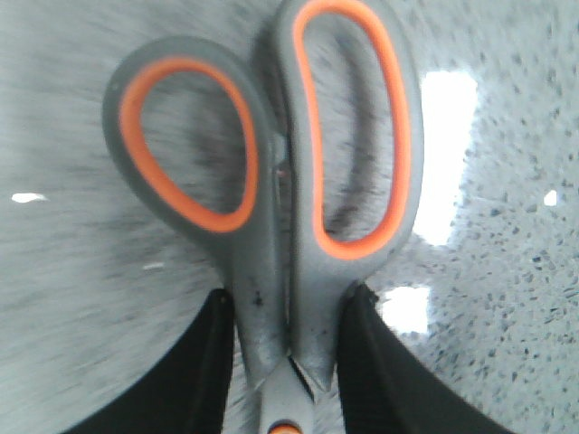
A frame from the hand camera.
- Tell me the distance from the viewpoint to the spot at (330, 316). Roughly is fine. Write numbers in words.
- one hundred thirteen millimetres
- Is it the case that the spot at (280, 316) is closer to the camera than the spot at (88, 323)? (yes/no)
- yes
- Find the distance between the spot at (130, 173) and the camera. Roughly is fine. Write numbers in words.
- one hundred eighteen millimetres
